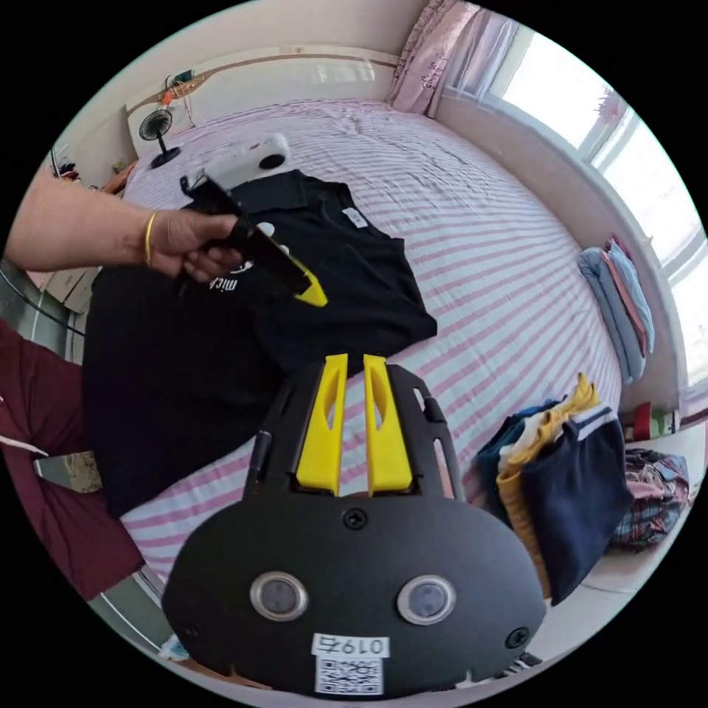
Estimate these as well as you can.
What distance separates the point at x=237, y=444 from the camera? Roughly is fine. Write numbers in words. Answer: seven inches
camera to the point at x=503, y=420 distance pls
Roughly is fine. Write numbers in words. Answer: nine inches
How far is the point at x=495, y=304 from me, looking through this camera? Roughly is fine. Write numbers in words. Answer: eleven inches
